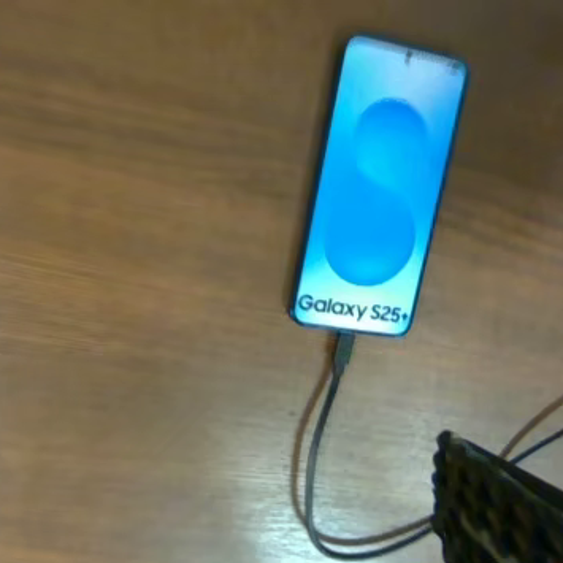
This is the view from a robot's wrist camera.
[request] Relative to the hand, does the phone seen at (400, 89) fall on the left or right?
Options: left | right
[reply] right
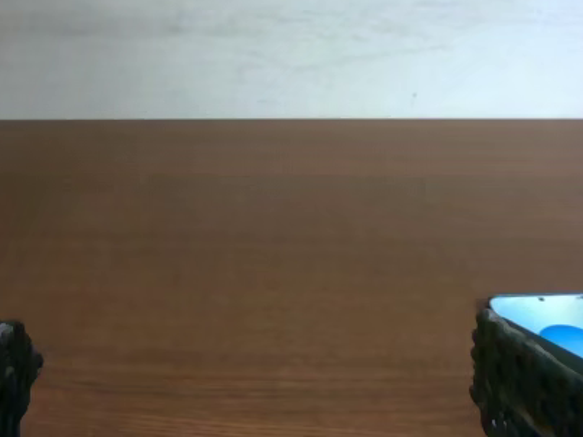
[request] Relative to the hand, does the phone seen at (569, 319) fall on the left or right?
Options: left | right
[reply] right
